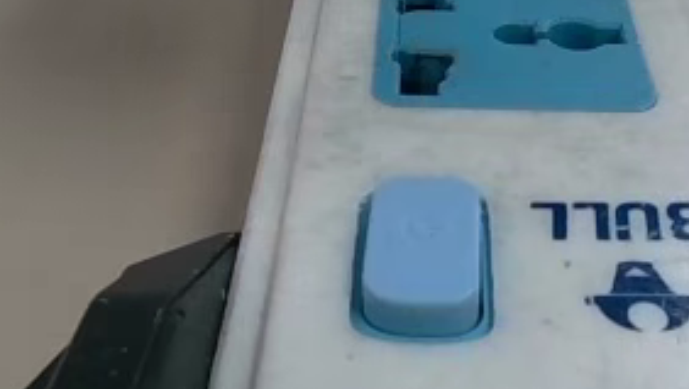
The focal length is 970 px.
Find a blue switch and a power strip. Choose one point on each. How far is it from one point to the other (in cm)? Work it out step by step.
Blue switch: pixel (423, 263), depth ≈ 8.8 cm
Power strip: pixel (531, 351), depth ≈ 8.5 cm
Difference in the image plane ≈ 1.2 cm
Depth difference = 8.8 - 8.5 = 0.3 cm
Total distance = sqrt(difference in the image plane^2 + depth difference^2) = sqrt(1.2^2 + 0.3^2) = 1.2 cm
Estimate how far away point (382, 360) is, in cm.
8.4
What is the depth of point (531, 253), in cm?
9.4
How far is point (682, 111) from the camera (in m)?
0.113
